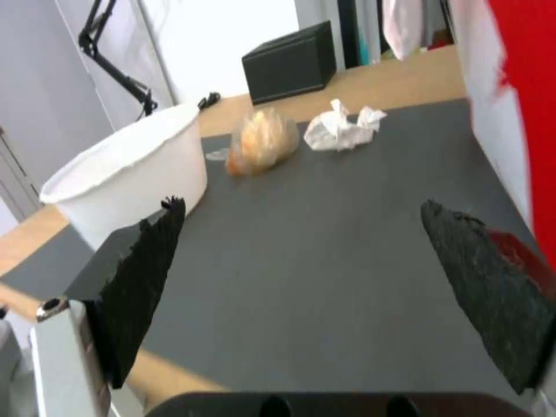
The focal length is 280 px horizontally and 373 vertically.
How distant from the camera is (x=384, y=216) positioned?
0.27 meters

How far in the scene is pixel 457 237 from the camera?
0.10 m

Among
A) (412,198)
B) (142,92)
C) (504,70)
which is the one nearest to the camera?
(504,70)

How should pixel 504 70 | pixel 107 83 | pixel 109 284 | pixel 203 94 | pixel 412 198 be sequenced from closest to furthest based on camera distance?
1. pixel 109 284
2. pixel 504 70
3. pixel 412 198
4. pixel 203 94
5. pixel 107 83

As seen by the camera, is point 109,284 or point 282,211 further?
point 282,211

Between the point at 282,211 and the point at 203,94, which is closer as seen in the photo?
the point at 282,211

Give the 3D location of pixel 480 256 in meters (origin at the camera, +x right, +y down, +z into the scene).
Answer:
(0.063, 0.011, 0.087)

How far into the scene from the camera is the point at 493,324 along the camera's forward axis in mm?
83

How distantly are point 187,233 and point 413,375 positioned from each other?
27.2cm

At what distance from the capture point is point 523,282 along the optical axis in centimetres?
7.3

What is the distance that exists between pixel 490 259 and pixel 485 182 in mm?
224

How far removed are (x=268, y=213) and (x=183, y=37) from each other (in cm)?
79.9

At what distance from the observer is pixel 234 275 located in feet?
0.90

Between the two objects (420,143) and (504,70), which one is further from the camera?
(420,143)

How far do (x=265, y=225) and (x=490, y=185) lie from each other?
21.9 cm

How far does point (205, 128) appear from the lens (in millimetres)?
744

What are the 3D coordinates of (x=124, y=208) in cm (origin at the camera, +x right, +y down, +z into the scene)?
(-19.0, 0.1, 34.5)

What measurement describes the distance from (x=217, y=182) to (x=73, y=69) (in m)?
1.05

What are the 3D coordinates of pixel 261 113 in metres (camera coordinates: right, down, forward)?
(-0.027, -0.107, 0.429)

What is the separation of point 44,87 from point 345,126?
1157mm

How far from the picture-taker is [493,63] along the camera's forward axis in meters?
0.16

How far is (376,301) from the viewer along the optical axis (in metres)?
0.21

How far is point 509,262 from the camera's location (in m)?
0.08
